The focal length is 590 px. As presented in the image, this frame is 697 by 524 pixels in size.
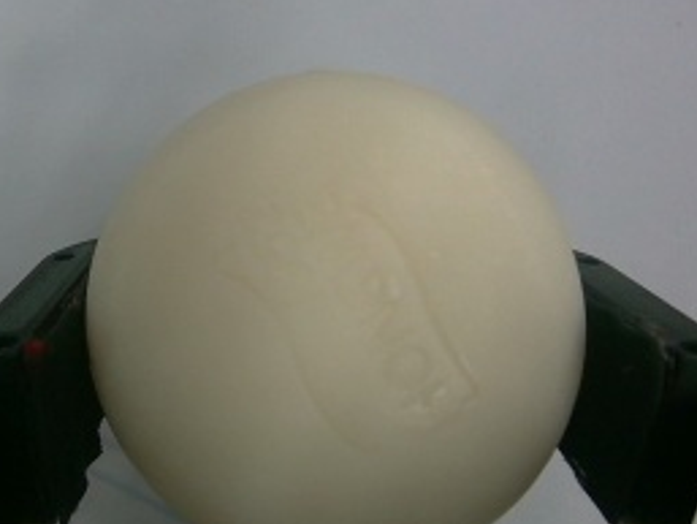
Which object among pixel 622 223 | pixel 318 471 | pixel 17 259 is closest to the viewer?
pixel 318 471

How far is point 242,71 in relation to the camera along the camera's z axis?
136mm

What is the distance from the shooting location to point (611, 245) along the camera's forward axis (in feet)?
0.478

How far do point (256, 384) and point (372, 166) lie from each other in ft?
0.095

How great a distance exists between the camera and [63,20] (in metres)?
0.131

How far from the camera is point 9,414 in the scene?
0.207 feet

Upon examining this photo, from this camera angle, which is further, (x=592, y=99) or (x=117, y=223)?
(x=592, y=99)

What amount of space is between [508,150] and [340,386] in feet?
0.128

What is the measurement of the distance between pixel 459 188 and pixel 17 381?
5.7 centimetres

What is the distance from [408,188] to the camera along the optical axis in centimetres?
7.1

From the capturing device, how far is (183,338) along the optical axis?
2.73 inches

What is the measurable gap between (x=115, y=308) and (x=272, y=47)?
0.087m

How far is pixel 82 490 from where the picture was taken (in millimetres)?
75

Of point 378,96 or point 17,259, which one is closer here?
point 378,96

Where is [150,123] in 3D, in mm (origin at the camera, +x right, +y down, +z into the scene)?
(-46, -32, 132)

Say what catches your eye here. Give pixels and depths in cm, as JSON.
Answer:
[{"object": "soap", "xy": [337, 316], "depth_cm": 6.9}]

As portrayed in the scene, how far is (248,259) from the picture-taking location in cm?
6.9

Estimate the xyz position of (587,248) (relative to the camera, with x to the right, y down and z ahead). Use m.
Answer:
(0.054, -0.003, 0.145)
